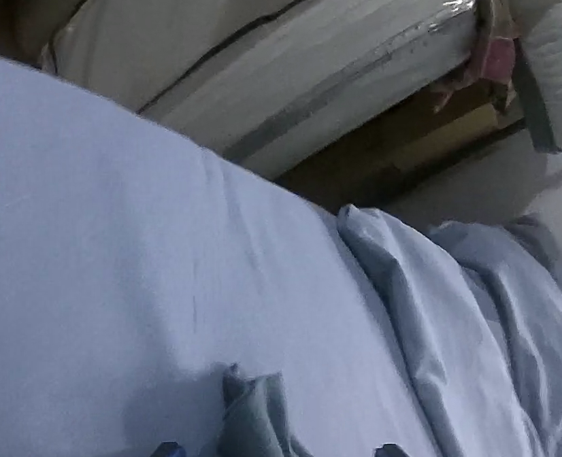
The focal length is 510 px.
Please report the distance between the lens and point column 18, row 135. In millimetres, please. 163 millimetres
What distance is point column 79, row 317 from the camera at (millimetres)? 145 millimetres
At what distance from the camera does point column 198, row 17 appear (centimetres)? 62.9 centimetres
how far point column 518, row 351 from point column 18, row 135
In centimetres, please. 70.1 centimetres
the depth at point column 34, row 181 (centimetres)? 15.9 centimetres
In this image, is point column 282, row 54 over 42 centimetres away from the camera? Yep
